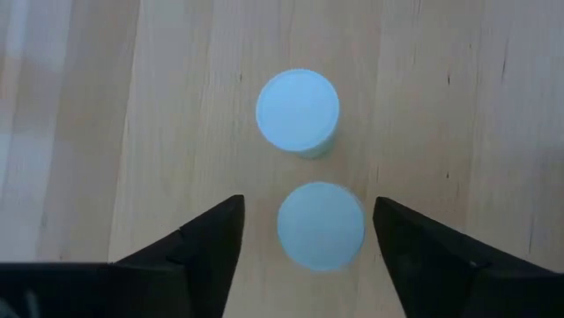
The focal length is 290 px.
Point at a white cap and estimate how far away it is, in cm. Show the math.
Location: (322, 212)
Endpoints: (321, 182), (321, 269)
Apparent size = 269 - 182 = 87 px
True size: about 2.6 cm
Distance = focal length * true size / apparent size = 290 * 2.6 / 87 = 8.7 cm
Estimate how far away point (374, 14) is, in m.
0.149
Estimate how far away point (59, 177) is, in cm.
17.7
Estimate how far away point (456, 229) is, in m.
0.137
